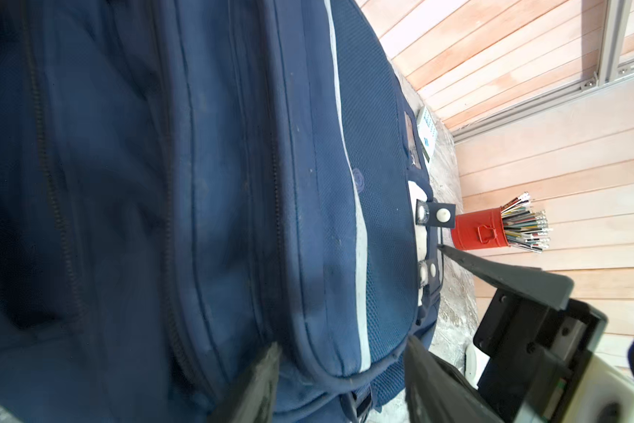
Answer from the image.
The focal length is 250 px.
For the fingers to line up with the visible zip @ (x=60, y=224), the hand should shift 9.6 cm to the left.
For the fingers to line up with the navy backpack @ (x=211, y=172), the hand should shift 4.3 cm to the left.
Measured from the camera, the navy backpack @ (x=211, y=172) is 8.5 cm away.
Only counting the approach direction, the visible zip @ (x=60, y=224) is forward of the fingertip plane by 1.4 cm.
